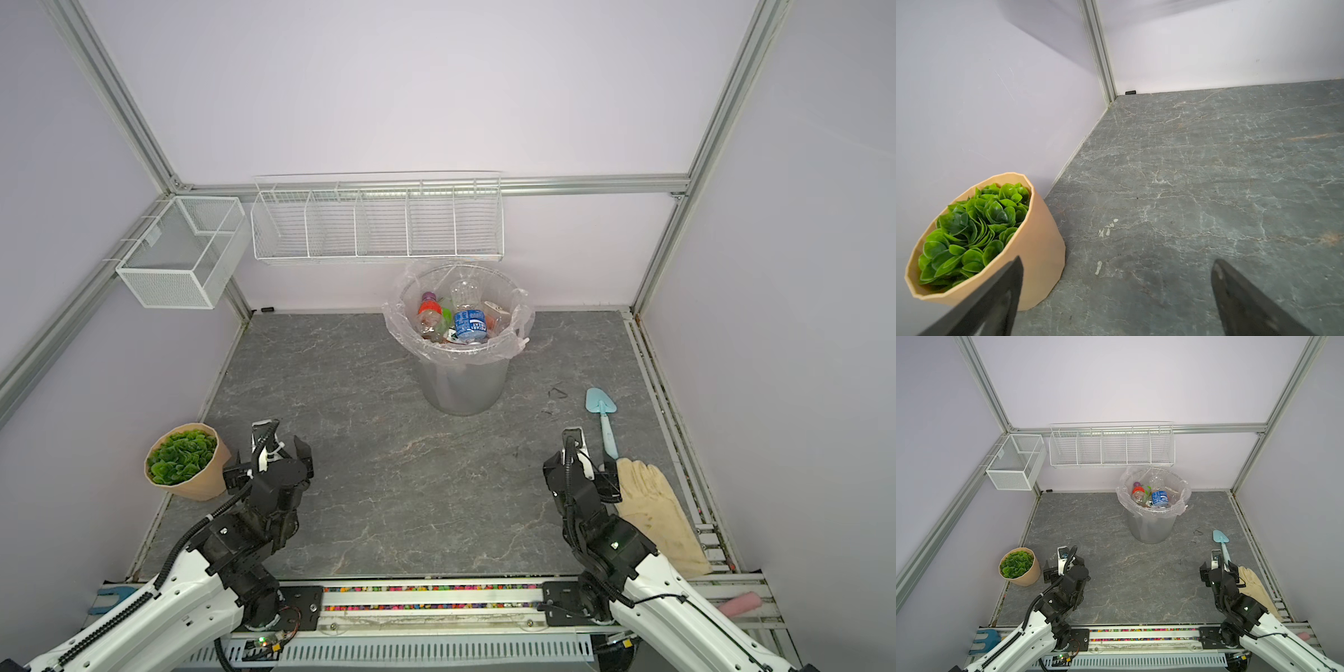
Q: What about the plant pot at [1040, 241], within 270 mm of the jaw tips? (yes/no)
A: Yes.
